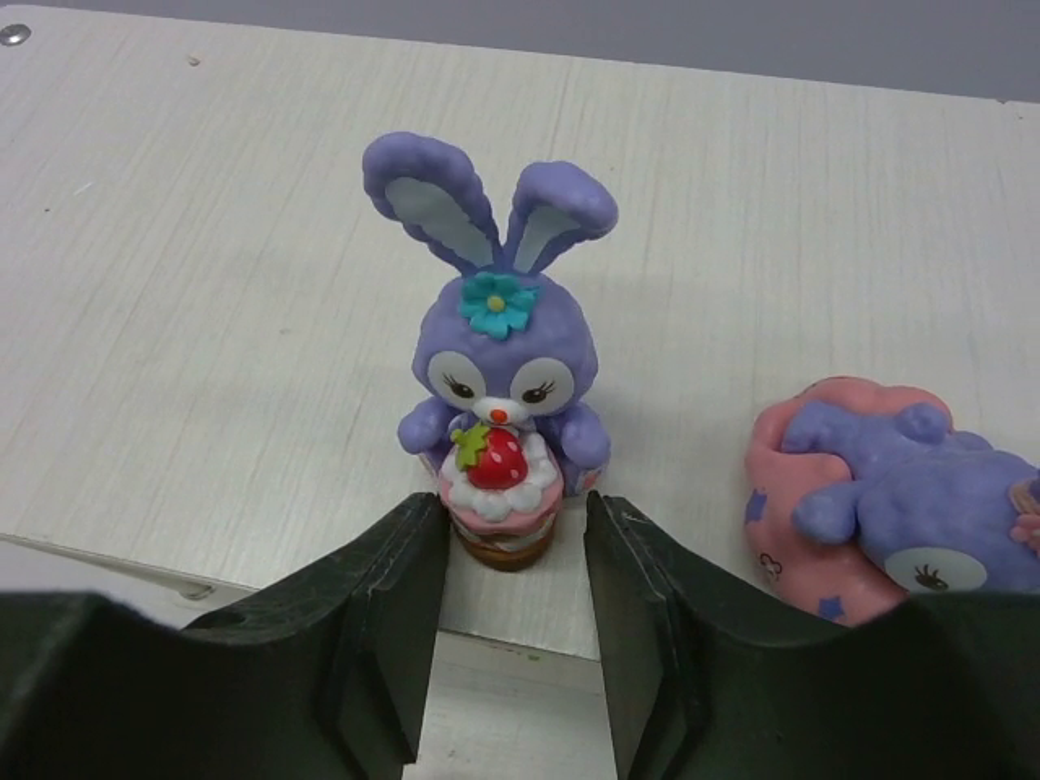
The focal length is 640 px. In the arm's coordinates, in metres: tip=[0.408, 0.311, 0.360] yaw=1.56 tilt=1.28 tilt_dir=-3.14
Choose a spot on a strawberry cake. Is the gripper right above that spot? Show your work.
Strawberry cake: at (499, 467)
Where the gripper would land: (504, 468)
Error right in the image ≈ 0.000 m
Error up in the image ≈ -0.008 m
Image right, in the arm's axes = (cos(yaw), sin(yaw)) = (cos(1.56), sin(1.56)) = (0.011, 1.000)
Image up, in the arm's axes = (-sin(yaw), cos(yaw)) = (-1.000, 0.011)
Move = error right * image right + error up * image up = 0.000 * (0.011, 1.000) + (-0.008) * (-1.000, 0.011) = (0.008, 0.000) m
New position = tip + move = (0.408, 0.311) + (0.008, 0.000) = (0.416, 0.311) m
Length of the move = sqrt(0.008^2 + 0.000^2) = 0.008 m
Lined up (within 0.02 m)? 0.008 < 0.02, so yes
